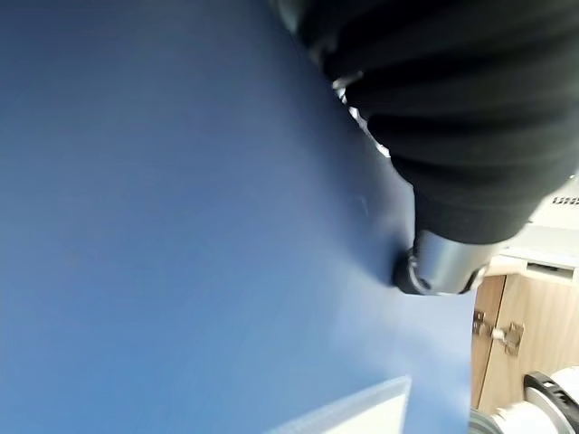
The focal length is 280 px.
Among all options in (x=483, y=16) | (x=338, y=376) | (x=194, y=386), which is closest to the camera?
(x=483, y=16)

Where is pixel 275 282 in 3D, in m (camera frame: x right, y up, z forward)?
(-0.006, -0.014, 0.079)

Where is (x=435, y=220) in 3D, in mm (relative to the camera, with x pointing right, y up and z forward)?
(41, 3, 83)

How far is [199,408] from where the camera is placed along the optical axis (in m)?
0.072

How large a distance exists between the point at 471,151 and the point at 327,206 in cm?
3.9

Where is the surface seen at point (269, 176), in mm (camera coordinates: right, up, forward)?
(-7, 14, 72)

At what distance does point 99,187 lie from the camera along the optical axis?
5.1cm

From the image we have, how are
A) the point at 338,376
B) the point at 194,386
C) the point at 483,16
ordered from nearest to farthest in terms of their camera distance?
1. the point at 483,16
2. the point at 194,386
3. the point at 338,376

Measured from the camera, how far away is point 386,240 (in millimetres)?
108

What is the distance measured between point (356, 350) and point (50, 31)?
0.116 meters

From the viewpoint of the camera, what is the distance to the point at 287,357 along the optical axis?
0.086m

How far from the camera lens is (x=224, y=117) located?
6.3 centimetres

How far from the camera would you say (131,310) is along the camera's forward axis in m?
0.057

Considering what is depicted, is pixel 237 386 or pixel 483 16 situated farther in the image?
pixel 237 386

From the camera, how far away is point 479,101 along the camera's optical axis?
53 millimetres

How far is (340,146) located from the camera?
0.086m

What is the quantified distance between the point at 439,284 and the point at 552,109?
0.068 m

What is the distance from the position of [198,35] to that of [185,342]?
65 mm

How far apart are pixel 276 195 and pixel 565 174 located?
2.56 inches

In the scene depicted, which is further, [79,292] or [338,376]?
[338,376]

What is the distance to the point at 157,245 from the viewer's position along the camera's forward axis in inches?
2.28

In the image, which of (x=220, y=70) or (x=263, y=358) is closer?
(x=220, y=70)
